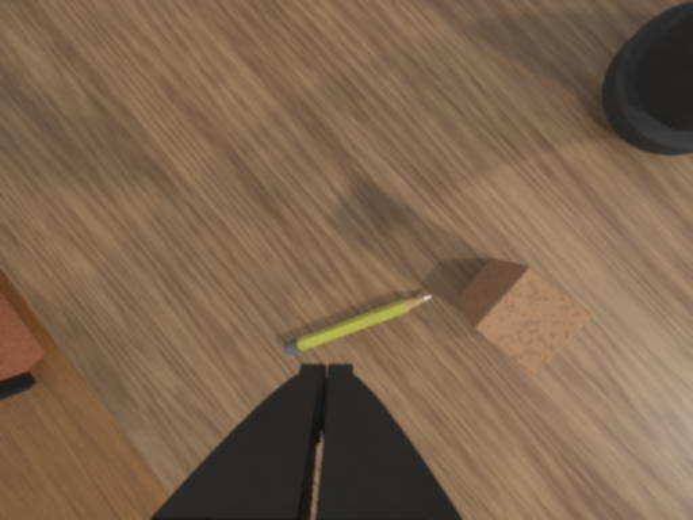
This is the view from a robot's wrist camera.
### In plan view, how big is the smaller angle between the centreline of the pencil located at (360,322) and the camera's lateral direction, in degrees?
Around 23°.

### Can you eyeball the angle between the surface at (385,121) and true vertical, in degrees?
Around 90°.

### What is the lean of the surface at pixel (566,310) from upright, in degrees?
Around 90°.

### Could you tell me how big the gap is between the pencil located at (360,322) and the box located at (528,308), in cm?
Around 1.8 cm.

